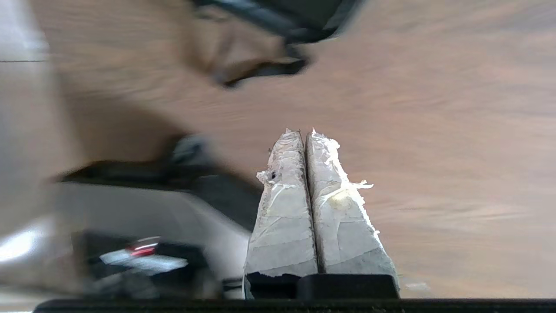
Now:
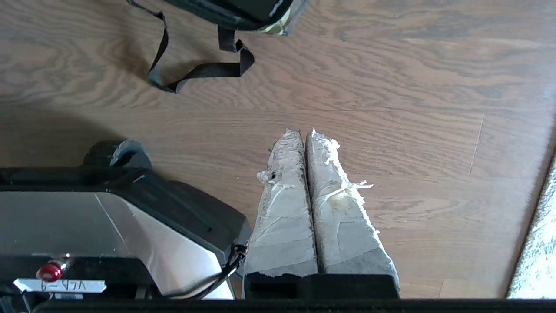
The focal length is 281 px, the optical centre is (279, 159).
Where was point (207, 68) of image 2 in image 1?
[264, 67]
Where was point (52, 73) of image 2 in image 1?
[128, 72]
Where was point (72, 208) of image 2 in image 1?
[152, 203]
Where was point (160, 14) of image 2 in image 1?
[220, 16]
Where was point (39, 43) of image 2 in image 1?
[118, 45]
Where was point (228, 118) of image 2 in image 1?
[281, 114]
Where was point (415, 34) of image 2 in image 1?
[488, 31]
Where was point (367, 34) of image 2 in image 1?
[431, 32]
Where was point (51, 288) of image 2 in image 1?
[136, 262]
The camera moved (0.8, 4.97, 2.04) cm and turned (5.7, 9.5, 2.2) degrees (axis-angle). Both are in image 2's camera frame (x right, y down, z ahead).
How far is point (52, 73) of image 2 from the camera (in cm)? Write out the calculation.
Match in image 1: (128, 72)
Lens distortion: small
With the camera's turn undone = (128, 72) rotated by (-5.7, -9.5, -2.2) degrees = (63, 101)
Shift in y = 101 - 73 = 28 px
Pixels from centre = 101 - 159 = -58 px
Depth = (focal length * move down - pixels from centre * move ahead) / shift = (281 * 4.97 - (-58) * 2.04) / 28 = (1396.57 - (-118.32)) / 28 = 1514.89 / 28 = 54.1 cm
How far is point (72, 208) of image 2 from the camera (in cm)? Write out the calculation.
Match in image 1: (152, 203)
Lens distortion: small
With the camera's turn undone = (152, 203) rotated by (-5.7, -9.5, -2.2) degrees = (89, 245)
Shift in y = 245 - 208 = 37 px
Pixels from centre = 245 - 159 = 86 px
Depth = (focal length * move down - pixels from centre * move ahead) / shift = (281 * 4.97 - 86 * 2.04) / 37 = (1396.57 - 175.44) / 37 = 1221.13 / 37 = 33.0 cm
